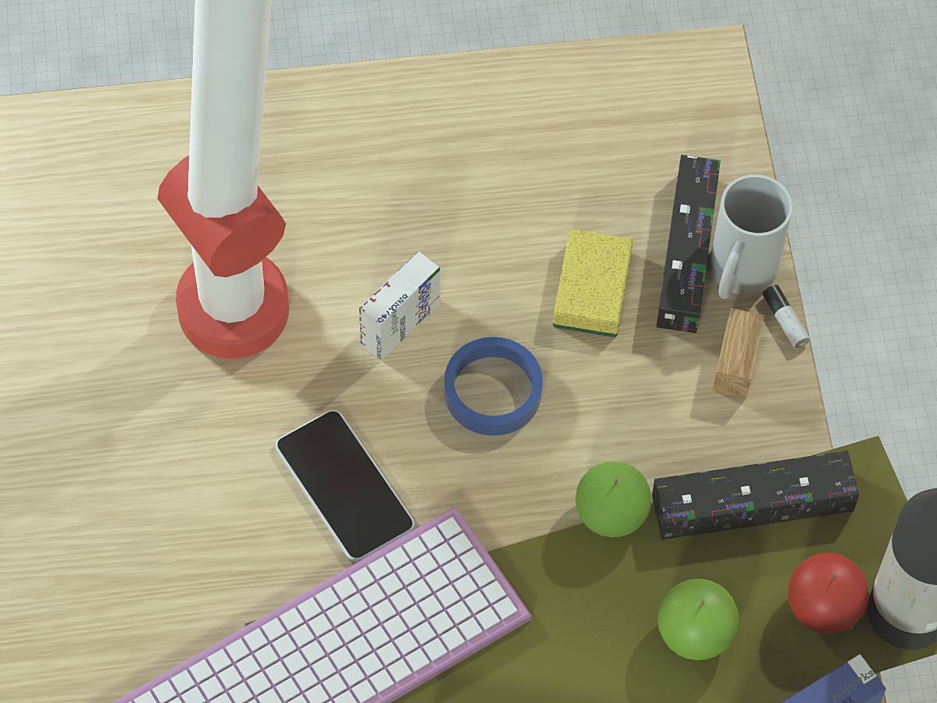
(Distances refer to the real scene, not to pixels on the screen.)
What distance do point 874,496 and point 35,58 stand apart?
1569 mm

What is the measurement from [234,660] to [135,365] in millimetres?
330

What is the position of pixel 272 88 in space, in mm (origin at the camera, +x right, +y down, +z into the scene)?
(-200, -268, 2787)

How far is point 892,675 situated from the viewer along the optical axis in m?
3.29

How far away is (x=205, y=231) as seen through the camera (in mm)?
2456

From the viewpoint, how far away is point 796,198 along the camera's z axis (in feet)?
11.85

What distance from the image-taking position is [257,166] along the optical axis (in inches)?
95.26

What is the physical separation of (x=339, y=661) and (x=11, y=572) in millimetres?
320

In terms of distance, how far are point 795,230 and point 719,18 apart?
34.6 cm

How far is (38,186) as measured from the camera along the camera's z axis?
8.949ft

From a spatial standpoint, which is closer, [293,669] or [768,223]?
[293,669]

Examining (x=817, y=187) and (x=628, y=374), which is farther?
(x=817, y=187)

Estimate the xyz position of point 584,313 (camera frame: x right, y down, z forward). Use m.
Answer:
(0.112, -0.037, 2.636)

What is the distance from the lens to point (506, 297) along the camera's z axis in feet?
8.78

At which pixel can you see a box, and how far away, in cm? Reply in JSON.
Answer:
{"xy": [400, 305], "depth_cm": 258.6}

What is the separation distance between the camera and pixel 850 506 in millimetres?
2560

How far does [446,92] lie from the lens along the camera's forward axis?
2.79 meters

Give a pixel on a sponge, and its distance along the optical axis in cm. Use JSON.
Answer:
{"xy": [593, 283], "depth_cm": 265.2}

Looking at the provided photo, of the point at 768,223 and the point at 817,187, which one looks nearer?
the point at 768,223
